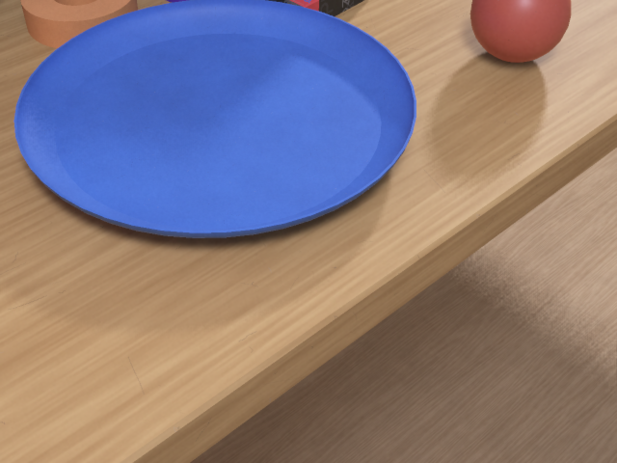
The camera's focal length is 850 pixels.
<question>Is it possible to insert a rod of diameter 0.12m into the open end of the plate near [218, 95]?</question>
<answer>yes</answer>
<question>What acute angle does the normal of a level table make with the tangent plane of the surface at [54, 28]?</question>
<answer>approximately 0°</answer>
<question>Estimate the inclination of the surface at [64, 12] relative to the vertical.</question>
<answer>approximately 90°</answer>
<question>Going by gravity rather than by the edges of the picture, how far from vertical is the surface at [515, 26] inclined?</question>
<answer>approximately 13°</answer>
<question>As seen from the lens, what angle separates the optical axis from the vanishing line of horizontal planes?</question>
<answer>approximately 44°</answer>
